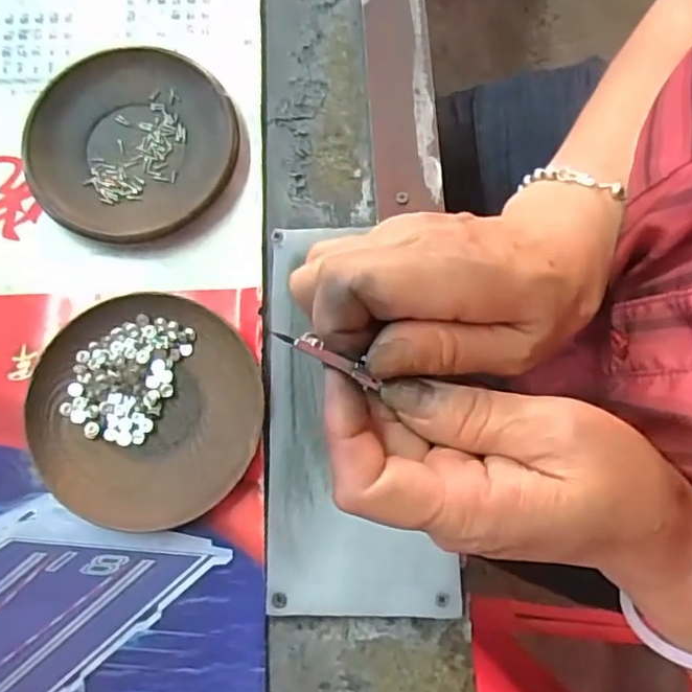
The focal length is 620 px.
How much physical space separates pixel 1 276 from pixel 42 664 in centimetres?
20.0

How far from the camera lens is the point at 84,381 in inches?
12.46

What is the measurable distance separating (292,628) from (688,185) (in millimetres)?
255

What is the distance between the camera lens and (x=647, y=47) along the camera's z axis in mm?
300

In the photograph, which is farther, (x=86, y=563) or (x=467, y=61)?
(x=467, y=61)

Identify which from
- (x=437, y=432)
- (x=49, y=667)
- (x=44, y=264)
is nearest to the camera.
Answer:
(x=437, y=432)

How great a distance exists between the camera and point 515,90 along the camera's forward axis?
0.478 m

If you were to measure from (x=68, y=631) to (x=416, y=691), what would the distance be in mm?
171

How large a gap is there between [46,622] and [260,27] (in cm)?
34.6

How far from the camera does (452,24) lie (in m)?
1.170

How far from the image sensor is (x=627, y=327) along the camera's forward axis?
244mm

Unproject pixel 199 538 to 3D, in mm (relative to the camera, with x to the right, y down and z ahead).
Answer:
(-74, 96, 312)

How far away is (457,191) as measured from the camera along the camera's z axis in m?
0.464

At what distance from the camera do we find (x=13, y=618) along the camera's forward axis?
303 millimetres

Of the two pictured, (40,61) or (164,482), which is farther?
(40,61)

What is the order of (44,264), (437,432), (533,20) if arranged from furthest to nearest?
(533,20)
(44,264)
(437,432)

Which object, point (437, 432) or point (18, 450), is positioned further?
point (18, 450)

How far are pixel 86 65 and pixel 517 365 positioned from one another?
0.295 metres

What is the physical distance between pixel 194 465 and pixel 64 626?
9.9 centimetres

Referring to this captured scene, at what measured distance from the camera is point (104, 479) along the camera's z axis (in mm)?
307

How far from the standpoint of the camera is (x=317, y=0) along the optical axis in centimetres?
37.7

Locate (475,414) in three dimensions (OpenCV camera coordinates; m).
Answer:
(0.042, 0.022, 0.202)

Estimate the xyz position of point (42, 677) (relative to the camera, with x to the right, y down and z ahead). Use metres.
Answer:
(-0.146, 0.159, 0.298)
